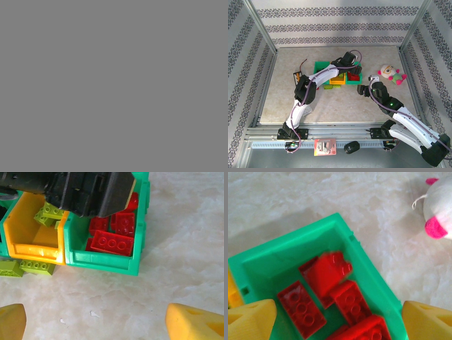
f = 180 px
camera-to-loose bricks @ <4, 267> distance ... 0.326m
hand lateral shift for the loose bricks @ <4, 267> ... left by 0.168m
